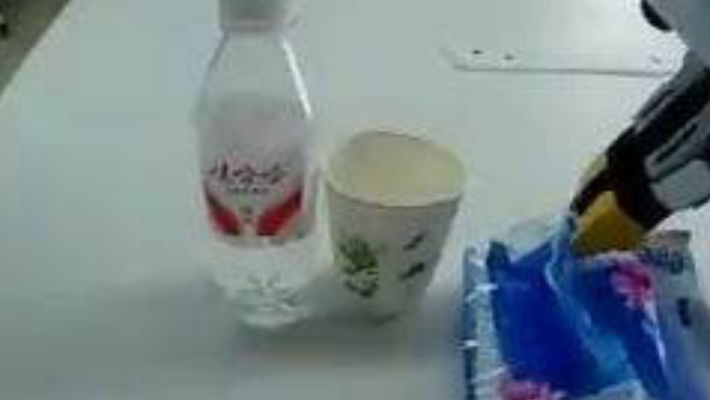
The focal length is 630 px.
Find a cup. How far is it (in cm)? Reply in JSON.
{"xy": [392, 216], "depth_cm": 29.2}
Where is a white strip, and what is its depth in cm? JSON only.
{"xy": [562, 64], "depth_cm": 66.5}
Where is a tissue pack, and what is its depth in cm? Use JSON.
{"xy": [583, 341], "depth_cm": 29.5}
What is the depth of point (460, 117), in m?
0.534
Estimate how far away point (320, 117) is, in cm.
50.2
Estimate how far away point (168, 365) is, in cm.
28.5
